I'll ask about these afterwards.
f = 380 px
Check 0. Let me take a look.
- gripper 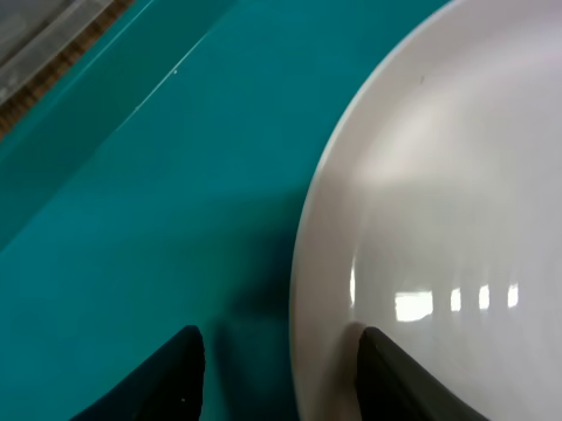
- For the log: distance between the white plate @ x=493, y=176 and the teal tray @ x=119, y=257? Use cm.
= 11
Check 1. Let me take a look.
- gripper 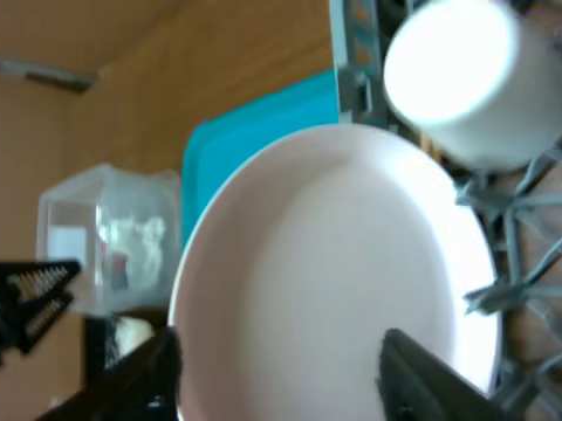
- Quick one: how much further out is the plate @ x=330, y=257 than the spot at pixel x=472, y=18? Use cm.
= 4
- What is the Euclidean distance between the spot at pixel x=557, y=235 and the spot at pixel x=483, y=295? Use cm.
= 8
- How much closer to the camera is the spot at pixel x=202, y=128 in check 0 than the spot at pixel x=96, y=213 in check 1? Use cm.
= 60
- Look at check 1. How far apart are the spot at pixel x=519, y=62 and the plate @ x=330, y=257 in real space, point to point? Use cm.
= 12
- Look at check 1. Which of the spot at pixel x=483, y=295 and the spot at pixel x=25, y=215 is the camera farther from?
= spot at pixel x=25, y=215
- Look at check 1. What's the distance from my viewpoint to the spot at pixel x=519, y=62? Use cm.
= 15
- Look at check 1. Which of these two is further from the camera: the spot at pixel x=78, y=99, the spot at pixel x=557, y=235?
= spot at pixel x=78, y=99
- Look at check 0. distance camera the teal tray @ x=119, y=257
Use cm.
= 12
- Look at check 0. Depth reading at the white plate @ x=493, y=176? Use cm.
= 11
